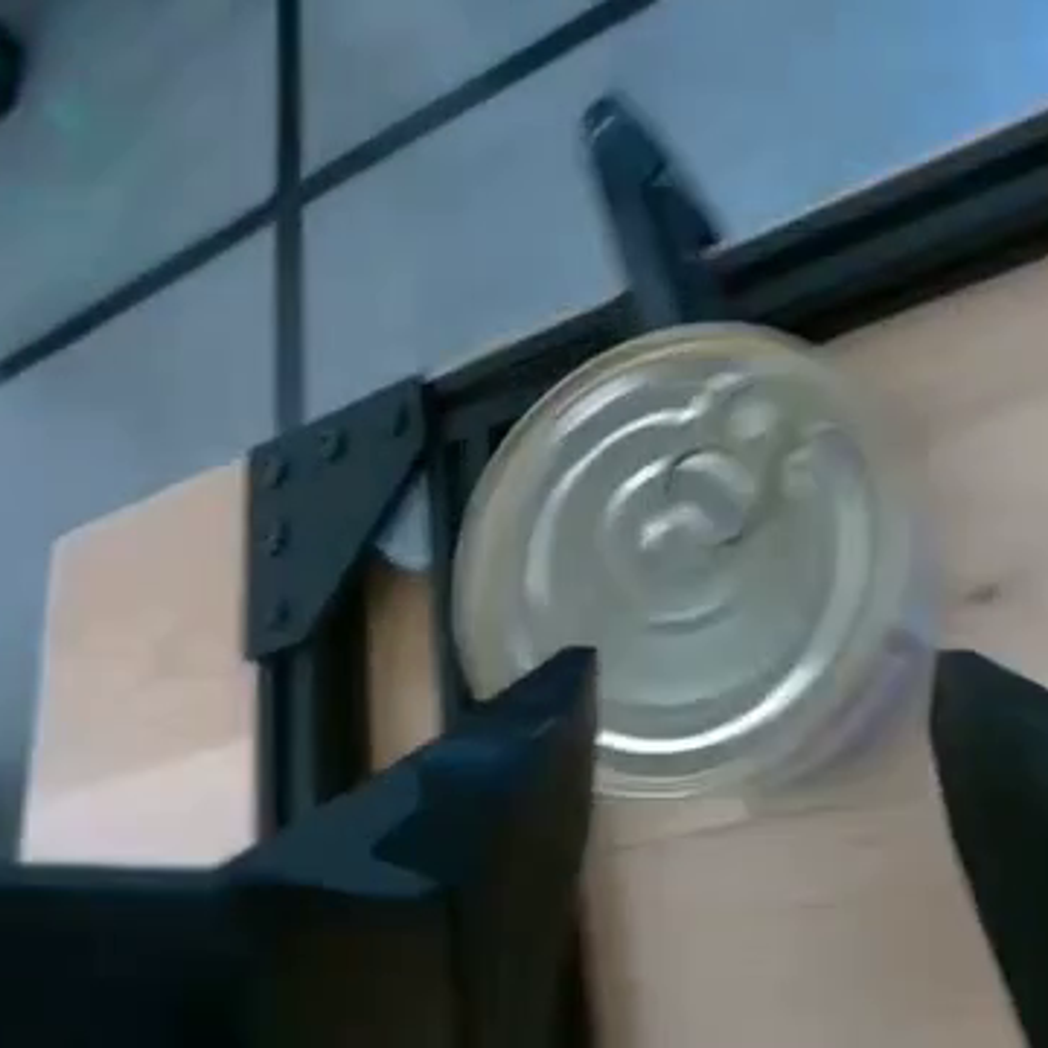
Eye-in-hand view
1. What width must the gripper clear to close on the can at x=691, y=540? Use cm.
8.9 cm
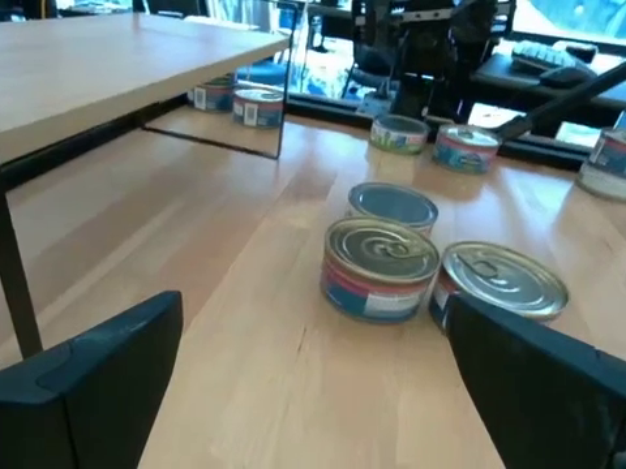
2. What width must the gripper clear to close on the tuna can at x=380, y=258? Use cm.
7.4 cm
